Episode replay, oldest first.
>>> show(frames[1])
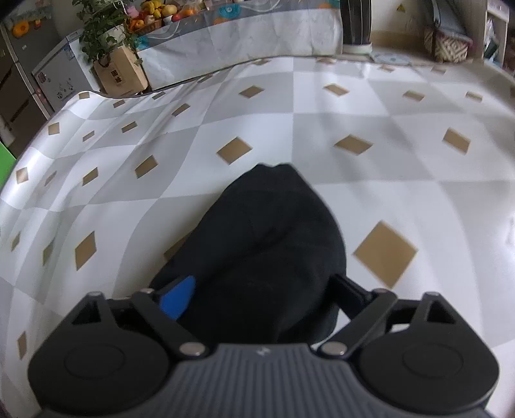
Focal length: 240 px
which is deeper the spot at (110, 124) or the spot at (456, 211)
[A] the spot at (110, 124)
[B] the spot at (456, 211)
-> A
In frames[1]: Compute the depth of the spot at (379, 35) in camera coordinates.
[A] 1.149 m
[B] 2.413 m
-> A
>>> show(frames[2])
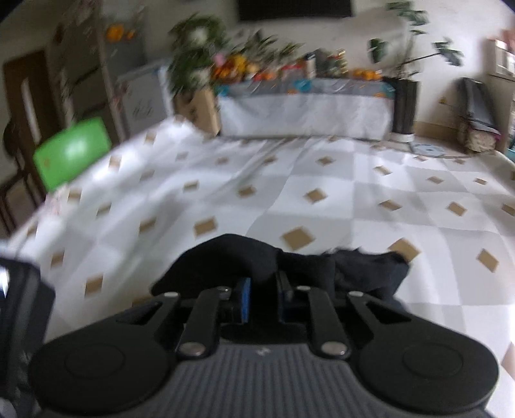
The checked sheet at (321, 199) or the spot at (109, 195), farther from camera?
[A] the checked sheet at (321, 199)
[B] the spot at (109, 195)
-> B
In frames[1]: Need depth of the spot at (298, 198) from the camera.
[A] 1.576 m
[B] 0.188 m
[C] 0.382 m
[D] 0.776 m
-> B
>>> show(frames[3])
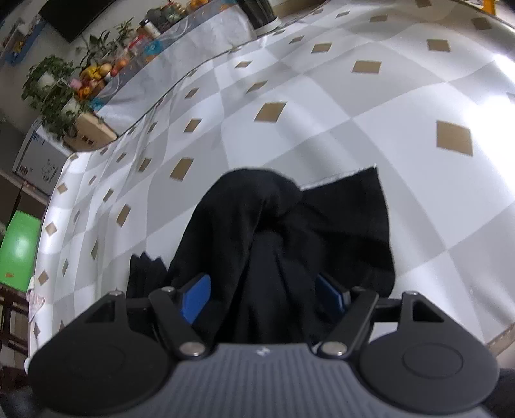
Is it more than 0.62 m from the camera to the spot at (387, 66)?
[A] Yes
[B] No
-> B
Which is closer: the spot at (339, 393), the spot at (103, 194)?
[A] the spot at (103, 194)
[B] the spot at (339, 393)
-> B
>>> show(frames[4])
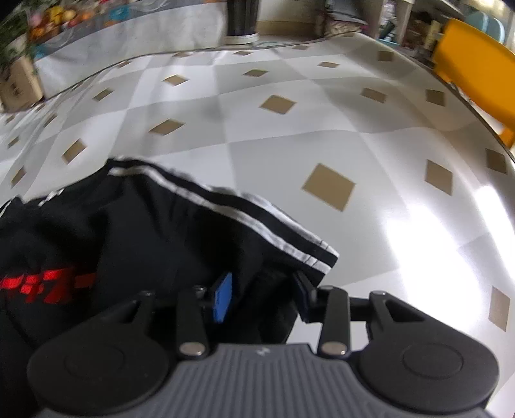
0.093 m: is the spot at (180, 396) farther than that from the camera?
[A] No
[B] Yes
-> A
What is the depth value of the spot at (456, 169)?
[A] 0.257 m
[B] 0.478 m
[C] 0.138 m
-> A
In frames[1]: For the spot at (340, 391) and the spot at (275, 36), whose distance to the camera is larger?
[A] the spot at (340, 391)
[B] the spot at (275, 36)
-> B
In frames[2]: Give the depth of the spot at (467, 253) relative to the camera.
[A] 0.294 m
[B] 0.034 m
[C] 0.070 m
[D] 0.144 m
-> A
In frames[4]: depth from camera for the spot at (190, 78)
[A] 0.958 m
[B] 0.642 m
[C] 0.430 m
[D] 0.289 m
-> C
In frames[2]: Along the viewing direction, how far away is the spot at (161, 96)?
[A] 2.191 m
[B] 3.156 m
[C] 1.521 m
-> C
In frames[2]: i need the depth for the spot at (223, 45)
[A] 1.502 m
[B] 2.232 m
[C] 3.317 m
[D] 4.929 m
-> A
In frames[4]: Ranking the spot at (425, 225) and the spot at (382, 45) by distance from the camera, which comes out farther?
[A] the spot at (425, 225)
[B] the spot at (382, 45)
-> B
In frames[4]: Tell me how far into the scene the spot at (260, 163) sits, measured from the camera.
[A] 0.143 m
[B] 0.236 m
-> B
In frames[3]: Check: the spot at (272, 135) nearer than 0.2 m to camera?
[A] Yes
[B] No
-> B
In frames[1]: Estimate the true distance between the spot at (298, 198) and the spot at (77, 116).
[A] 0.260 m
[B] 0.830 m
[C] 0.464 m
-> B
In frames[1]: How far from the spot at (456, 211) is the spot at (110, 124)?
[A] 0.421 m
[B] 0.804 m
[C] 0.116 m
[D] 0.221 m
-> B
